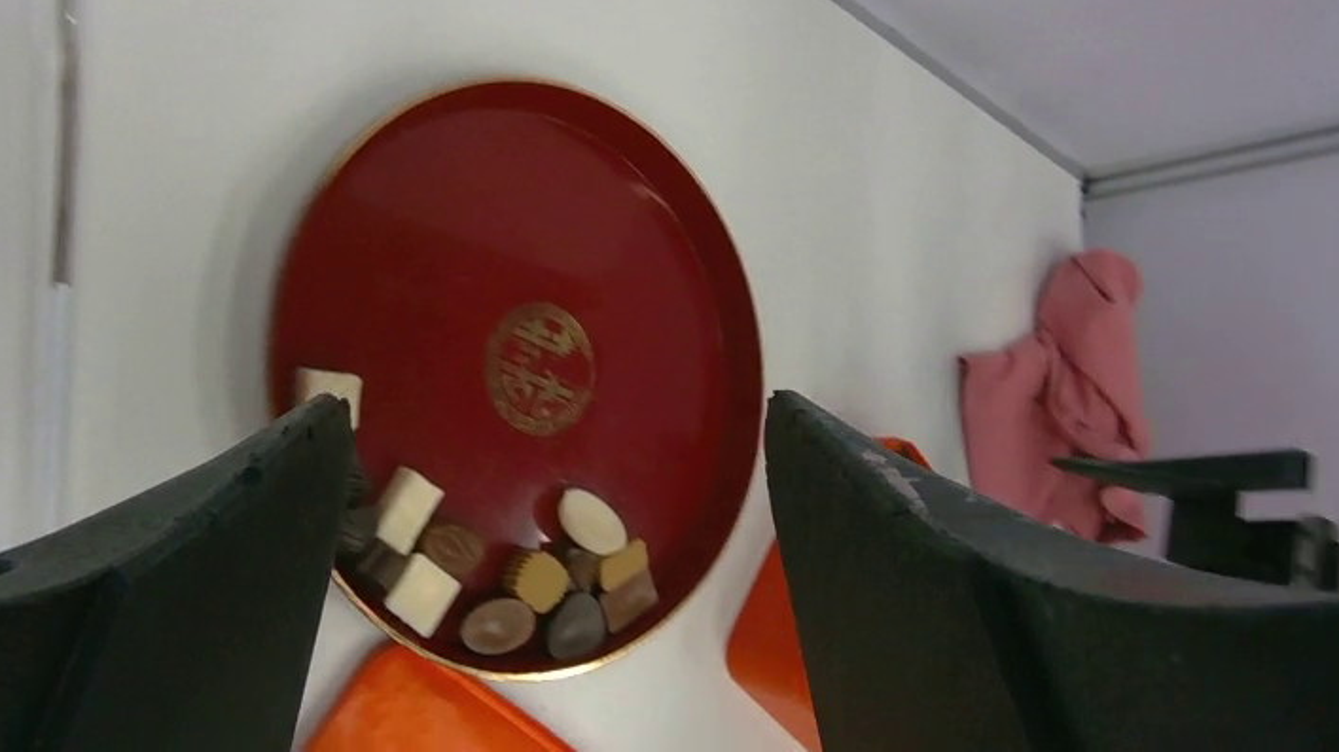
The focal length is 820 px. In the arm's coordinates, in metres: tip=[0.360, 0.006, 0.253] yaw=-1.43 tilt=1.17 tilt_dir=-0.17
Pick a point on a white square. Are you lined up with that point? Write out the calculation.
White square: pixel (421, 595)
Spot straight below the gripper: (233, 433)
Error right in the picture: about 0.081 m
Error up in the picture: about -0.071 m
Picture right, in the arm's axes = (cos(yaw), sin(yaw)) = (cos(-1.43), sin(-1.43)) = (0.140, -0.990)
Picture up, in the arm's axes = (-sin(yaw), cos(yaw)) = (0.990, 0.140)
Move = error right * picture right + error up * picture up = 0.081 * (0.140, -0.990) + (-0.071) * (0.990, 0.140) = (-0.059, -0.090) m
Target = tip + move = (0.360, 0.006) + (-0.059, -0.090) = (0.301, -0.084) m
Distance to move = sqrt((-0.059)^2 + (-0.090)^2) = 0.108 m
Lined up (within 0.02 m)? 0.108 >= 0.02, so no
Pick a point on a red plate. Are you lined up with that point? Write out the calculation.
Red plate: pixel (510, 277)
Spot straight below the gripper: (233, 433)
Error right in the picture: about 0.134 m
Error up in the picture: about 0.081 m
Picture right, in the arm's axes = (cos(yaw), sin(yaw)) = (cos(-1.43), sin(-1.43)) = (0.140, -0.990)
Picture up, in the arm's axes = (-sin(yaw), cos(yaw)) = (0.990, 0.140)
Move = error right * picture right + error up * picture up = 0.134 * (0.140, -0.990) + 0.081 * (0.990, 0.140) = (0.099, -0.121) m
Target = tip + move = (0.360, 0.006) + (0.099, -0.121) = (0.459, -0.115) m
Distance to move = sqrt(0.099^2 + (-0.121)^2) = 0.156 m
Lined up (within 0.02 m)? 0.156 >= 0.02, so no
